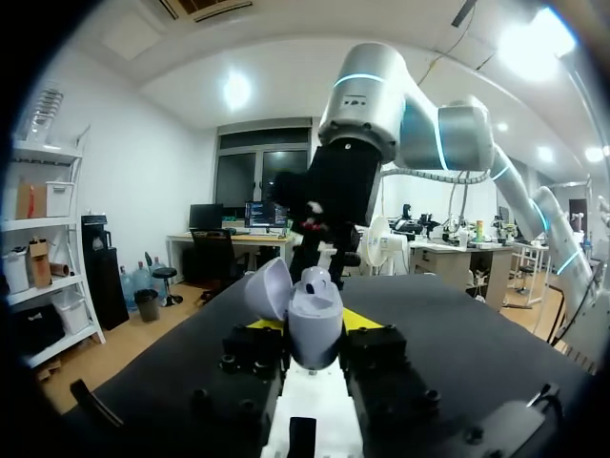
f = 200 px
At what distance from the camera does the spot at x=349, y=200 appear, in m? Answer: Somewhere near 0.177 m.
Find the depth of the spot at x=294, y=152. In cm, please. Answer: Roughly 301.2 cm from the viewpoint.
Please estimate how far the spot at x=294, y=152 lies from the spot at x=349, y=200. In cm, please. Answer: Looks like 312.4 cm.
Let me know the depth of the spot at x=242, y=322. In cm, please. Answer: Estimated at 33.9 cm.
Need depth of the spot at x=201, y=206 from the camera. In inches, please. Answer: The spot at x=201, y=206 sits about 102.5 in away.
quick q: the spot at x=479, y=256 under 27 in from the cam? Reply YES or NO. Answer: NO
